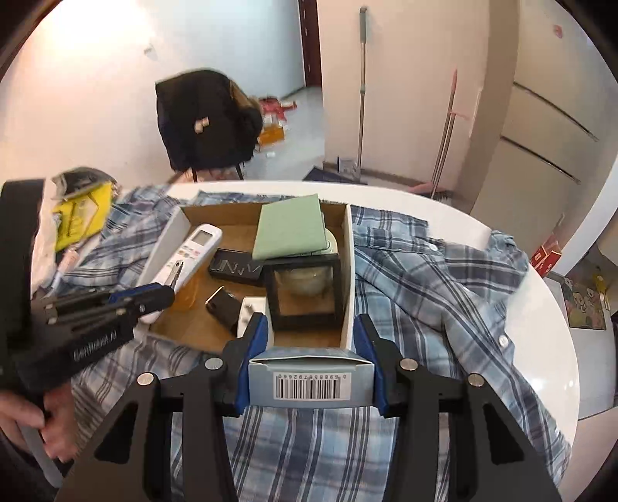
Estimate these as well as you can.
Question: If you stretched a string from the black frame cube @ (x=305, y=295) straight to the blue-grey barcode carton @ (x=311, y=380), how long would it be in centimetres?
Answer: 17.4 centimetres

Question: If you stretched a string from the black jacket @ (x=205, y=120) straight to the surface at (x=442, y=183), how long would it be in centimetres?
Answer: 151.7 centimetres

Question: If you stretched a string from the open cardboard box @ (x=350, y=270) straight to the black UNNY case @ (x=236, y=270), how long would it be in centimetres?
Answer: 12.6 centimetres

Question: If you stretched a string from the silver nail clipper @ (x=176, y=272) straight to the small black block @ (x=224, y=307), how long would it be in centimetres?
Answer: 7.4 centimetres

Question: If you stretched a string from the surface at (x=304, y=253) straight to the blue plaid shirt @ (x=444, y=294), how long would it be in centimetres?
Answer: 14.9 centimetres

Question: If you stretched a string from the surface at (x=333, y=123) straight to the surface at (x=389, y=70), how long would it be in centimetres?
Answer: 51.8 centimetres

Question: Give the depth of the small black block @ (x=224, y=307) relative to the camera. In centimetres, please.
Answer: 22.0 centimetres

